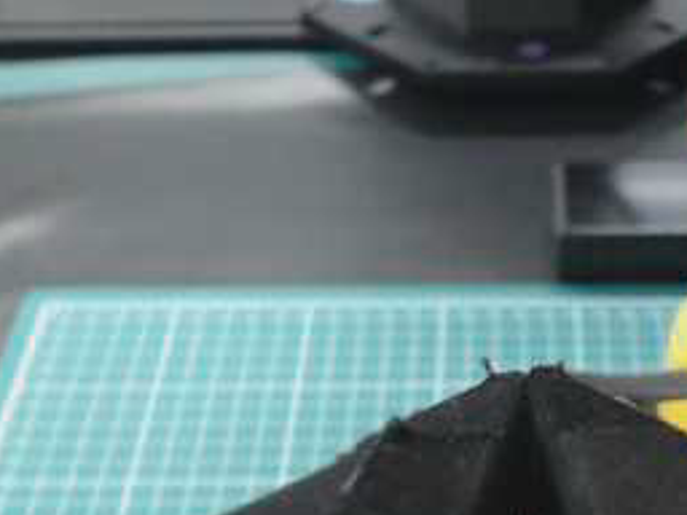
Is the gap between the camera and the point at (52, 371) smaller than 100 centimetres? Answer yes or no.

Yes.

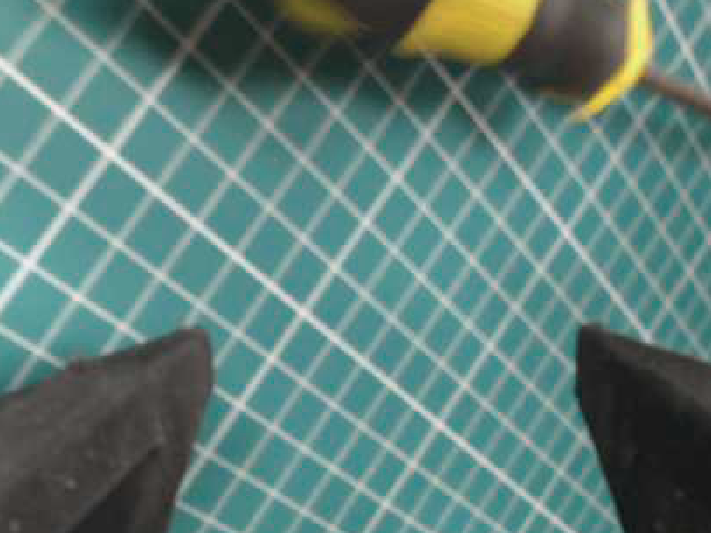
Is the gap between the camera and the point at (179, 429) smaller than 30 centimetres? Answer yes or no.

Yes.

